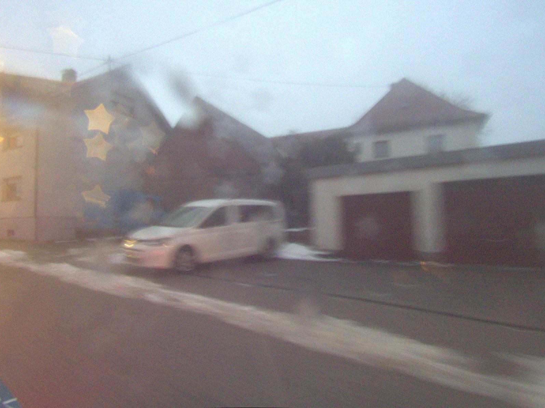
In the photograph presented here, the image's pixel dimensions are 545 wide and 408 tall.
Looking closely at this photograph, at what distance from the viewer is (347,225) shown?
1072 cm

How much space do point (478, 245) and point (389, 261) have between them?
2.22m

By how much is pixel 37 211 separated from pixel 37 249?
3739 mm

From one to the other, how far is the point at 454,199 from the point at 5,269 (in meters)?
12.0

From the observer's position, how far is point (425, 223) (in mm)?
9359

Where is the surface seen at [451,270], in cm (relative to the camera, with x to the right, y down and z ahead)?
(429, 157, 846)

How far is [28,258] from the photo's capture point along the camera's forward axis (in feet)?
35.1

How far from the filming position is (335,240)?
10.7 m

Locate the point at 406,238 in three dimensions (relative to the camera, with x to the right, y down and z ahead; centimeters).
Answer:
(377, 95, 984)

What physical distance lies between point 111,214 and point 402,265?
1189 cm

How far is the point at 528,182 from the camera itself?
8.40 m

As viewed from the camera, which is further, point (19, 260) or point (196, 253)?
point (19, 260)

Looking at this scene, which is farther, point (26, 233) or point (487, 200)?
point (26, 233)

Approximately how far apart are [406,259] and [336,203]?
2543 millimetres

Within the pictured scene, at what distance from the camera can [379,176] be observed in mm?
10046

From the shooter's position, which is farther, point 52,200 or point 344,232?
point 52,200

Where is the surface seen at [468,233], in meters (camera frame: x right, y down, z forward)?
(4.98, 0.72, 8.98)

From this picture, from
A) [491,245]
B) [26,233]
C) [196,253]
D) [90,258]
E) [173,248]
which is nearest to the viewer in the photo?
[173,248]

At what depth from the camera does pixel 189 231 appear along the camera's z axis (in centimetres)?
790

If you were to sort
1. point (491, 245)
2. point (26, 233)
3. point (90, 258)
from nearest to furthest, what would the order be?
1. point (491, 245)
2. point (90, 258)
3. point (26, 233)

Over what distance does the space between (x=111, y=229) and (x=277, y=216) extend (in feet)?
27.7

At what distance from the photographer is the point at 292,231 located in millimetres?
12086

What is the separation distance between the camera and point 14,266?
922 centimetres
